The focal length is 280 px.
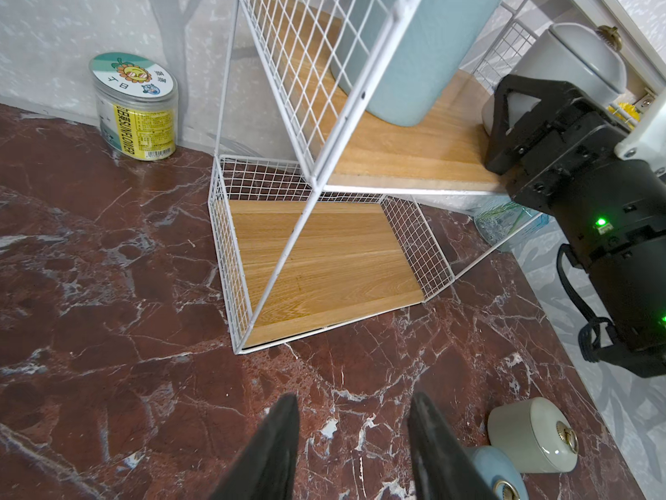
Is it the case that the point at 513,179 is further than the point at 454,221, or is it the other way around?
the point at 454,221

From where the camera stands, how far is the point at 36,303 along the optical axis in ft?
0.88

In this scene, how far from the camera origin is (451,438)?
70 mm

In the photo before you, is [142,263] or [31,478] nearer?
[31,478]

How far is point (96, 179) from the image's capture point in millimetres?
350

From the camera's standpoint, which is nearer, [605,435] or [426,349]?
[426,349]

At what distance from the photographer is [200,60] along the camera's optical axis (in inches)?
14.89

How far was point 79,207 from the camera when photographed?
327mm

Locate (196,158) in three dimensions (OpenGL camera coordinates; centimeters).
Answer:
(-19.7, 12.5, -42.6)

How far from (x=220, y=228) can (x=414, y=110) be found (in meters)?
0.27

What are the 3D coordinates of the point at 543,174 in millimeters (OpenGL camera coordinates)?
(142, 47, -177)

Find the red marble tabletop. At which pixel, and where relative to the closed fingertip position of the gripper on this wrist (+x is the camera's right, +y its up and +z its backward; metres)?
[85,260], offset (-0.255, 0.040, -0.207)

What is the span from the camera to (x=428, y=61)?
15.4 cm

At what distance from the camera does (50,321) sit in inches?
10.48

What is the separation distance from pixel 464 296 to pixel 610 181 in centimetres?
38.7

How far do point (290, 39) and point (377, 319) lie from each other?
33.2 cm

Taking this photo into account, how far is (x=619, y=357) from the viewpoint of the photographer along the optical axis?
15.5cm

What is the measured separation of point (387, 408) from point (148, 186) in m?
0.40
